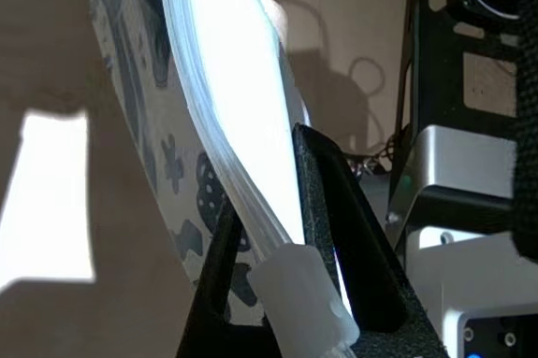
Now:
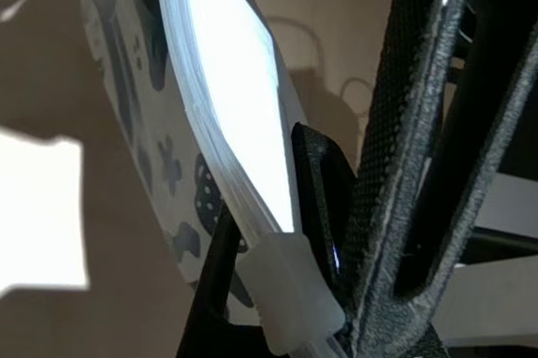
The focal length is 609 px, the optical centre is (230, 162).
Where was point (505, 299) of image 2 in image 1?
out of view
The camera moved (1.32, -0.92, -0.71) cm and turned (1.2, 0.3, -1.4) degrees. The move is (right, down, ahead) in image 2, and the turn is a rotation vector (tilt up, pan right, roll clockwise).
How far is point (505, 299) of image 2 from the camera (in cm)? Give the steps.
In image 1: out of view, so can't triangulate
Estimated depth: about 34.1 cm
